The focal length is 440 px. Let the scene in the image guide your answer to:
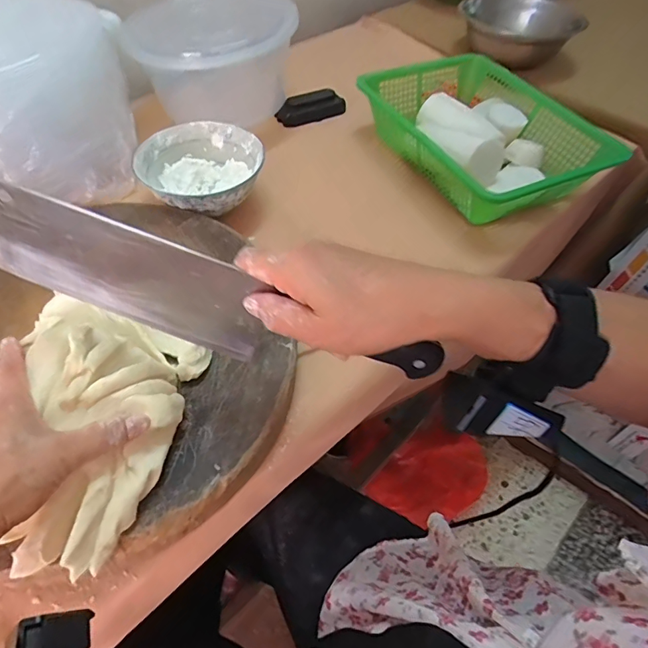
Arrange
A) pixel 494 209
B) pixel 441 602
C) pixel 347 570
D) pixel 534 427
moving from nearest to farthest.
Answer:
pixel 534 427
pixel 441 602
pixel 347 570
pixel 494 209

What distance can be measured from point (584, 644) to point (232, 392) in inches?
10.33

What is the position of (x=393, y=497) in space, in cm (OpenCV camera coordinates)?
(15.4, 39.2, 100.4)

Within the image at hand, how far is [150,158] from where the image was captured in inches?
20.56

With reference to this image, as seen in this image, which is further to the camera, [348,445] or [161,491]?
[348,445]

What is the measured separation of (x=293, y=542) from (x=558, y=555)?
2.525 feet

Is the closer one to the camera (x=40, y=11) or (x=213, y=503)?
(x=213, y=503)

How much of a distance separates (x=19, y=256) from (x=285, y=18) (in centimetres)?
49.5

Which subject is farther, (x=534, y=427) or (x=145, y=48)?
(x=145, y=48)

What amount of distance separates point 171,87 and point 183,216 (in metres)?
0.270

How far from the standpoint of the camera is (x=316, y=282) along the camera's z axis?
0.772 feet

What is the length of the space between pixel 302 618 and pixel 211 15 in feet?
2.407

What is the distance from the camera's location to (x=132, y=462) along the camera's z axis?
29.1cm

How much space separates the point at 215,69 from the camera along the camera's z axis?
619 mm

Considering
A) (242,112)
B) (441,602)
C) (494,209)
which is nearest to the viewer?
(441,602)

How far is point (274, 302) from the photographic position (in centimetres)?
25.7

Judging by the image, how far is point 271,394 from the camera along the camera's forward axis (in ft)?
1.182

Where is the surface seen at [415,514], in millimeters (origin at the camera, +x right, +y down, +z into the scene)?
(203, 426, 997)

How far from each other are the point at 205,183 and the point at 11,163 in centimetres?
20.4

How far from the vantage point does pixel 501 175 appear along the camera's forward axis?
0.603 metres

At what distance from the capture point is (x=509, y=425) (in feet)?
0.910

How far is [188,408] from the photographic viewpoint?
1.134 feet

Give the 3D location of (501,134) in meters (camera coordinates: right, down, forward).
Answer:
(0.241, -0.257, 0.613)
